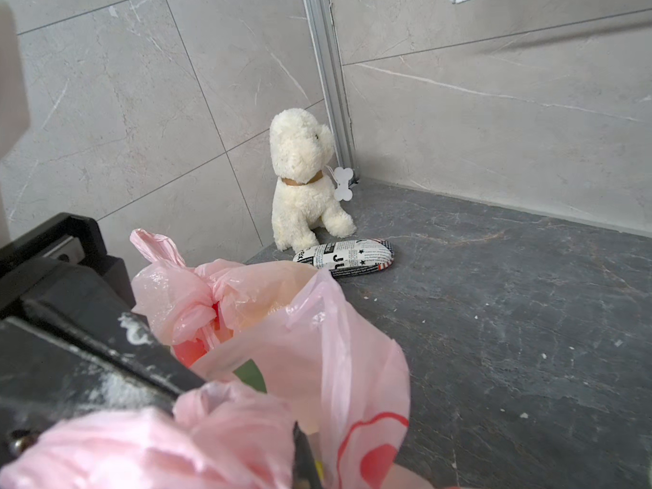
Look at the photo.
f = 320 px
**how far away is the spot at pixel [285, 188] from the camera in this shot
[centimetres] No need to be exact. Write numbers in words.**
fifty-six centimetres

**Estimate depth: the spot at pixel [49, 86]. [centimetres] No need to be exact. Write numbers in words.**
forty-four centimetres

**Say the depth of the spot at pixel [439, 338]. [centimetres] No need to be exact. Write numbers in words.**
thirty-nine centimetres

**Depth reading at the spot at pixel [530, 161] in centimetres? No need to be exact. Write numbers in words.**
fifty-two centimetres

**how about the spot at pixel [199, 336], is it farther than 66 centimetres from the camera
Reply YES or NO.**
NO

